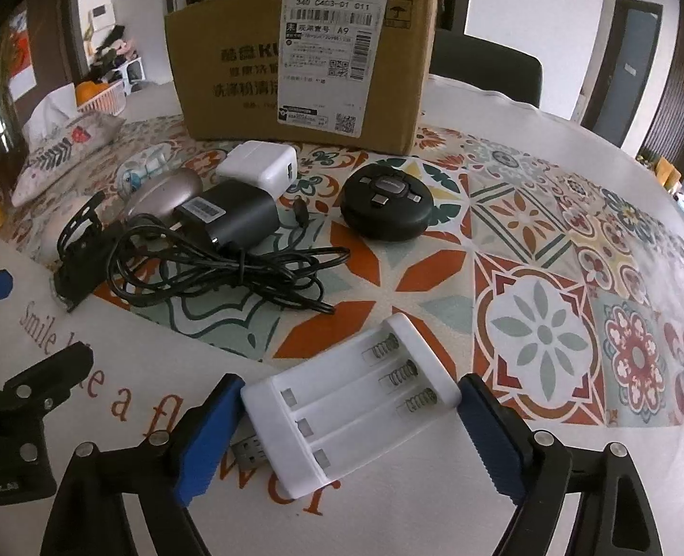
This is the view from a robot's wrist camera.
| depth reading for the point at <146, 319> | 137 mm. |
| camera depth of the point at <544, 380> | 116 mm. |
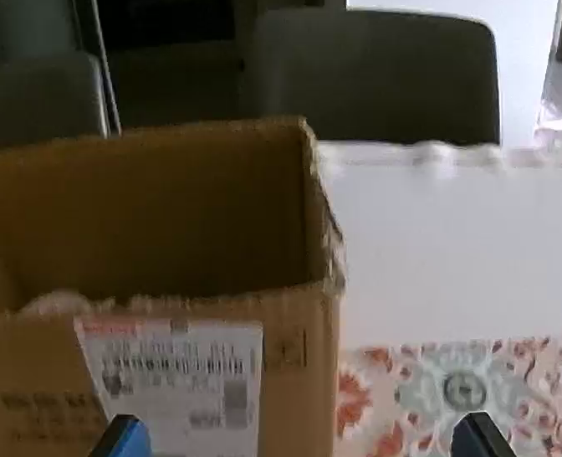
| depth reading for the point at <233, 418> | 230 mm. |
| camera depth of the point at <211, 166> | 312 mm. |
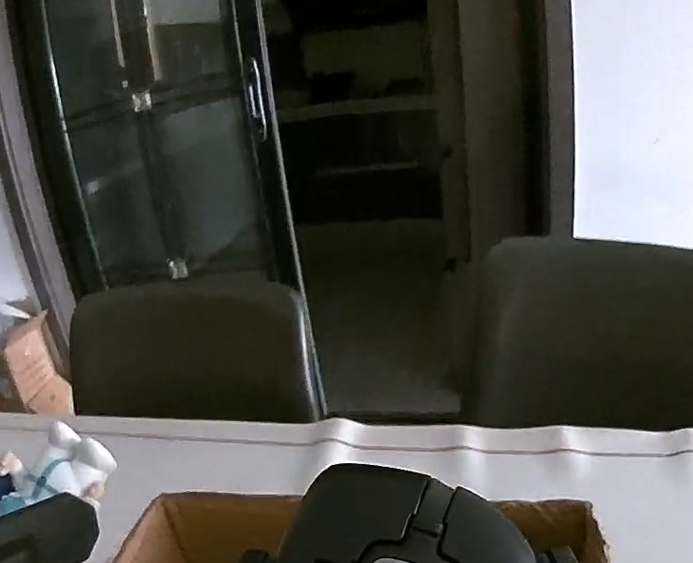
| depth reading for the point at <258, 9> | 1320 mm. |
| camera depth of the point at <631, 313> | 645 mm. |
